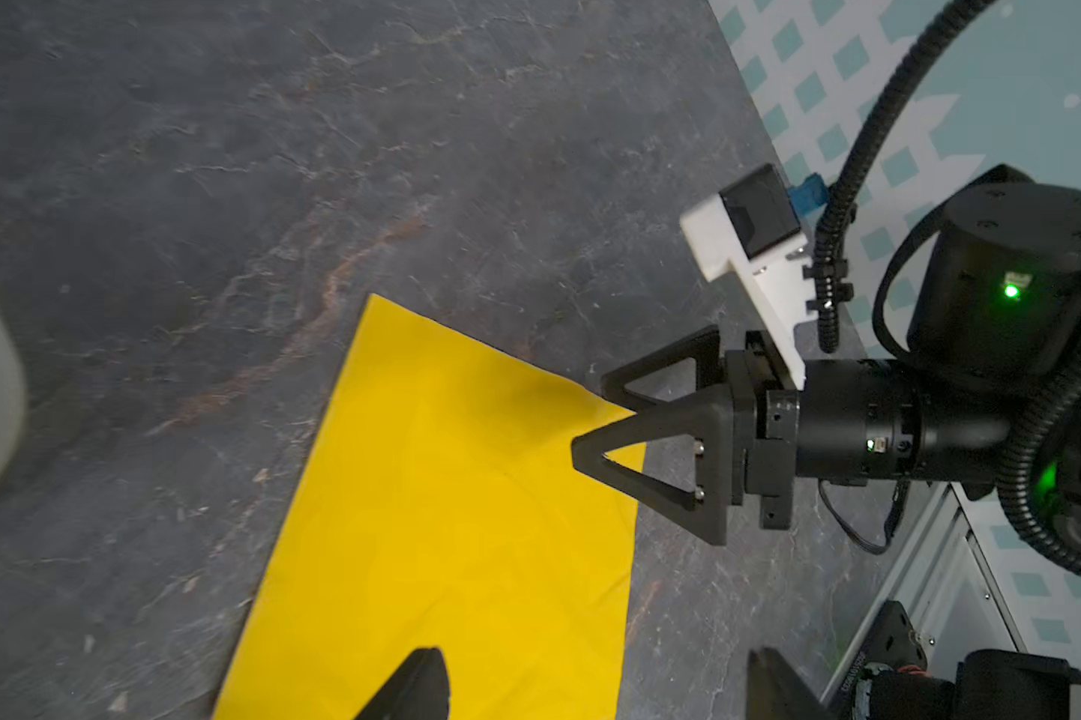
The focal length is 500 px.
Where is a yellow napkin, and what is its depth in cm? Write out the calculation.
Pixel: (451, 542)
Endpoints: (288, 514), (623, 640)
Span in the image = √((623 - 288)² + (640 - 514)²) = 358 px
True span ≈ 20.1 cm
Distance = focal length · true span / span in the image = 500 · 20.1 / 358 = 28.1 cm
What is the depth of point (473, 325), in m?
0.311
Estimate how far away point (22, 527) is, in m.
0.188
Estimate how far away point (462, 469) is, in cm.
28.4
